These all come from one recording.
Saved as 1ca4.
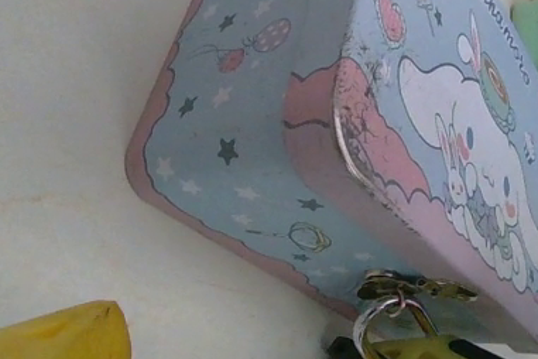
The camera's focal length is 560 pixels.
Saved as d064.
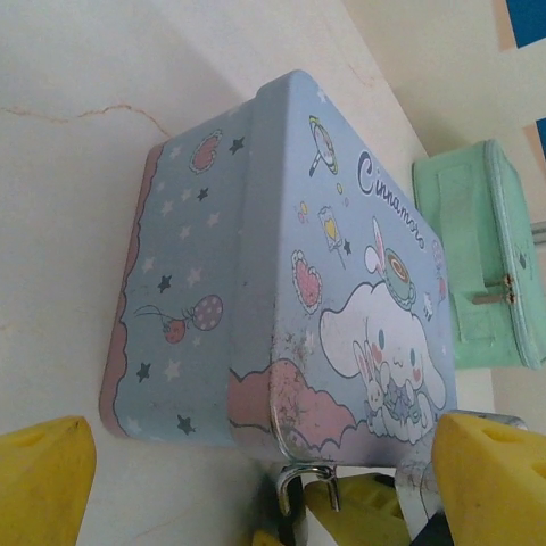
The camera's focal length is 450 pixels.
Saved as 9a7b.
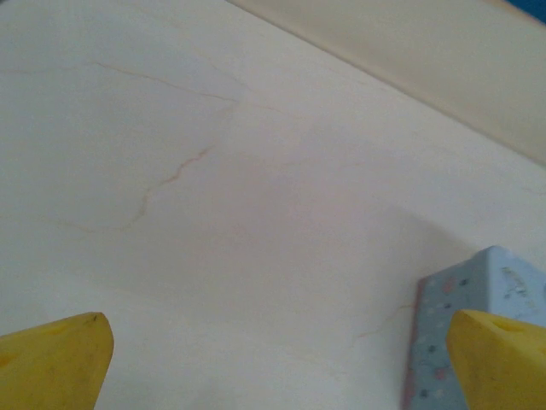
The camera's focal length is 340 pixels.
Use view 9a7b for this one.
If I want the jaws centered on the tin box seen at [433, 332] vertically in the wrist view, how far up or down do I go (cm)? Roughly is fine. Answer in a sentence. I'd say 12 centimetres down.
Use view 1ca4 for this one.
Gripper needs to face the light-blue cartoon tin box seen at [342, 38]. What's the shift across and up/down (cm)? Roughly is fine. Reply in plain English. 0 centimetres right and 3 centimetres up to line up with the light-blue cartoon tin box seen at [342, 38].
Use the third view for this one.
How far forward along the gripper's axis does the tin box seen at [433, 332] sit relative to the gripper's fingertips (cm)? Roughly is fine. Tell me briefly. 11 centimetres in the pointing direction.
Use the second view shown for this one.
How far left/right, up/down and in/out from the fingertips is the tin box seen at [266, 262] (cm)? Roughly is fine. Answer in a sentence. Travel 0 centimetres right, 2 centimetres up and 5 centimetres forward.
